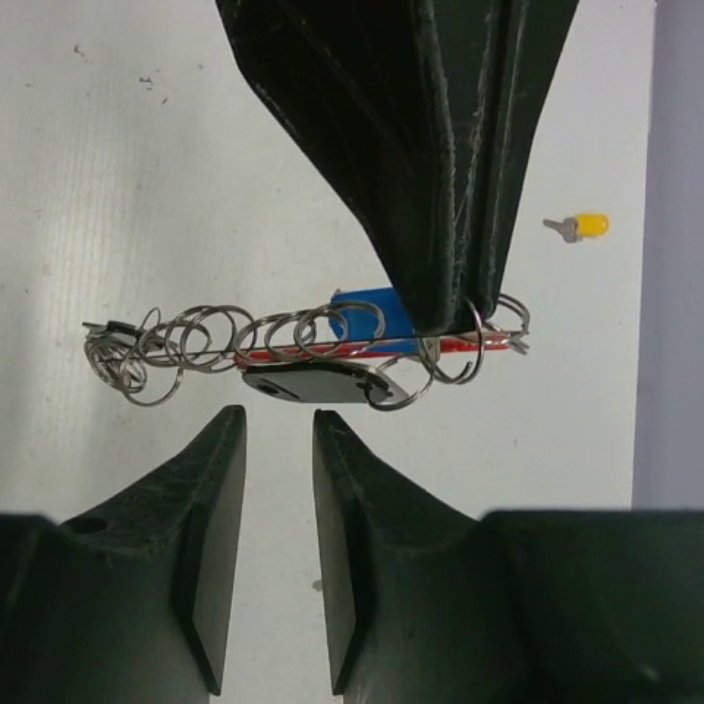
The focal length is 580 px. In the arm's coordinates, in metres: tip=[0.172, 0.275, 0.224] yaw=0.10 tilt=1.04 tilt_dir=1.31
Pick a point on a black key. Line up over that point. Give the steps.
Black key: at (308, 386)
Where the gripper would land: (86, 405)
Error right in the image ≈ 0.008 m
Error up in the image ≈ 0.010 m
Image right, in the arm's axes = (cos(yaw), sin(yaw)) = (cos(0.10), sin(0.10)) = (0.995, 0.100)
Image up, in the arm's axes = (-sin(yaw), cos(yaw)) = (-0.100, 0.995)
Move = error right * image right + error up * image up = 0.008 * (0.995, 0.100) + 0.010 * (-0.100, 0.995) = (0.007, 0.011) m
Target = tip + move = (0.172, 0.275) + (0.007, 0.011) = (0.179, 0.286) m
Distance to move = sqrt(0.007^2 + 0.011^2) = 0.013 m
Lined up already (within 0.02 m)? 0.013 < 0.02, so yes
